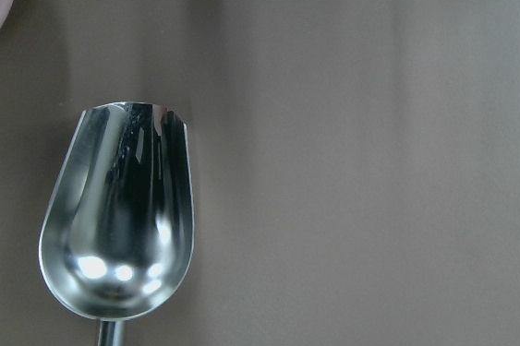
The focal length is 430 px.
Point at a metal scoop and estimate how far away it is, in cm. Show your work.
Position in the image: (115, 232)
Edges: (41, 233), (186, 273)
Size in pixels = sqrt((186 - 41)**2 + (273 - 233)**2) = 150 px
True size ~ 9.5 cm
Depth = focal length * true size / size in pixels = 430 * 9.5 / 150 = 27.2 cm
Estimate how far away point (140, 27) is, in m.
0.302
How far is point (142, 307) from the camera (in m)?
0.277
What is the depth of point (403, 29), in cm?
31.7
